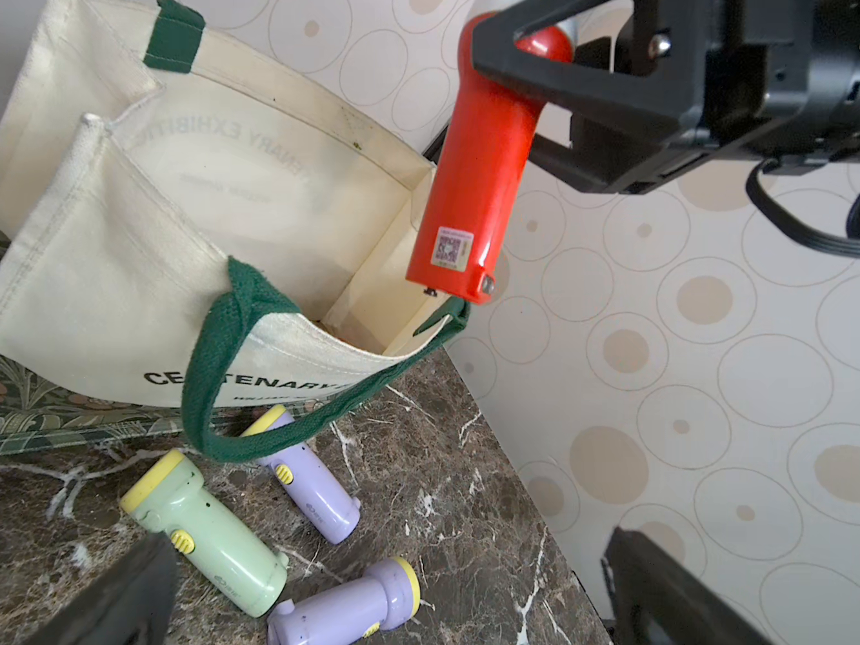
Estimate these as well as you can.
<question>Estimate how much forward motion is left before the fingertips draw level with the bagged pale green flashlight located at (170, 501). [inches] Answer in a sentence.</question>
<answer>Along the tool axis, the bagged pale green flashlight located at (170, 501) sits beyond the tool tip by 5.4 in.</answer>
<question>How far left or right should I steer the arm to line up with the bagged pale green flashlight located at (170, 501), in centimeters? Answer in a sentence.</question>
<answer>Measured left/right from the fingertips, the bagged pale green flashlight located at (170, 501) sits 14.2 cm to the left.</answer>
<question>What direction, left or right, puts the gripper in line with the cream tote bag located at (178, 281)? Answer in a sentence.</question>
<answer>Relative to the end effector, the cream tote bag located at (178, 281) falls on the left.</answer>
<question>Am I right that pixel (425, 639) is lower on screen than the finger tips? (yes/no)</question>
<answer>Yes.</answer>
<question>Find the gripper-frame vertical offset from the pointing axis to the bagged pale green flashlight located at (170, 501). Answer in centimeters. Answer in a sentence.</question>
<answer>The up/down offset of the bagged pale green flashlight located at (170, 501) from the tool axis, in the gripper frame, is 14.1 cm down.</answer>
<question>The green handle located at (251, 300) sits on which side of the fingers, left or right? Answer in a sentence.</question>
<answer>With the gripper as reference, the green handle located at (251, 300) sits to the left.</answer>
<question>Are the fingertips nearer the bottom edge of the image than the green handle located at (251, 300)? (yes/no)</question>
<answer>Yes.</answer>
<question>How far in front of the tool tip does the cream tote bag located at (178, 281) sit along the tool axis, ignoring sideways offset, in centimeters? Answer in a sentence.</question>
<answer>Only counting the approach direction, the cream tote bag located at (178, 281) is forward of the fingertip plane by 10.7 cm.</answer>
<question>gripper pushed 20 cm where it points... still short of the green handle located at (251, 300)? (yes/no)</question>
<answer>no</answer>
